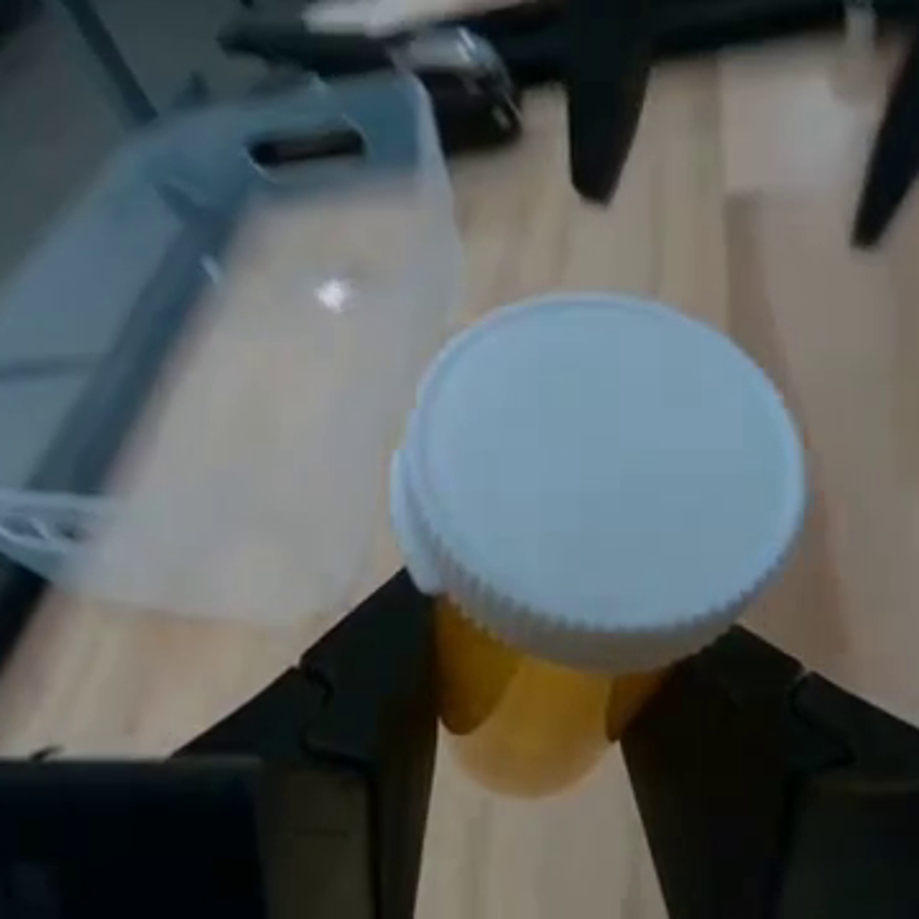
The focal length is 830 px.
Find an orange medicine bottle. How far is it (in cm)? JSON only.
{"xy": [603, 486], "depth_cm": 5.9}
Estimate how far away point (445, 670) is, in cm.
8.6
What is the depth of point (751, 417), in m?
0.061
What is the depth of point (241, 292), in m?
0.396
